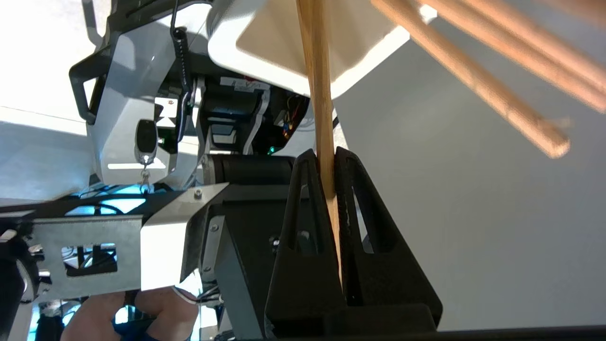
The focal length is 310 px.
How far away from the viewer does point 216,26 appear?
111mm

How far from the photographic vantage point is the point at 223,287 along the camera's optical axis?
1.394 feet

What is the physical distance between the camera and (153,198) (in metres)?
0.390

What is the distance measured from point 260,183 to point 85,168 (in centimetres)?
102.5

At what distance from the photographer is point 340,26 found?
0.482 feet

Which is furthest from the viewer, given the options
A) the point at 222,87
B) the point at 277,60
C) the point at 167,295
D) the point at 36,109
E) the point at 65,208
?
the point at 167,295

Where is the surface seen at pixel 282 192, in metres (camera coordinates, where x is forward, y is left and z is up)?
(0.470, 0.030, -0.027)

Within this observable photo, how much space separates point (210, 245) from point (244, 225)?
0.069 meters

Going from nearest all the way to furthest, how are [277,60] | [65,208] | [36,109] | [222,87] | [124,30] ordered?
[277,60] → [65,208] → [124,30] → [222,87] → [36,109]

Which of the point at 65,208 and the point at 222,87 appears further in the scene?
the point at 222,87

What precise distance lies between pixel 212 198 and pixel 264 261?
116 mm

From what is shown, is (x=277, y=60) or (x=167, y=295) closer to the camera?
(x=277, y=60)

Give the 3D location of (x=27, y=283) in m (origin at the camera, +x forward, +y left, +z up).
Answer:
(0.341, 0.307, -0.123)

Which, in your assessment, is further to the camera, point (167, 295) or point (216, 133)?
point (167, 295)

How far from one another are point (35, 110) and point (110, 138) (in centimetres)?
42.6

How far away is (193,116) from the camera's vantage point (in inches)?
27.73

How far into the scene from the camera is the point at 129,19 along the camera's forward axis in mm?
474

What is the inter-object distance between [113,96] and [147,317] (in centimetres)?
119.9

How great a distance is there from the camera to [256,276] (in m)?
0.351

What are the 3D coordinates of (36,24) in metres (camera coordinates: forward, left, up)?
(0.665, 0.578, 0.326)

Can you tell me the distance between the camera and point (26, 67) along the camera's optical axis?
2.454ft

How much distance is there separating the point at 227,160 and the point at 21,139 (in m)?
0.890

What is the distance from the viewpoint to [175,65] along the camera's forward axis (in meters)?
0.528
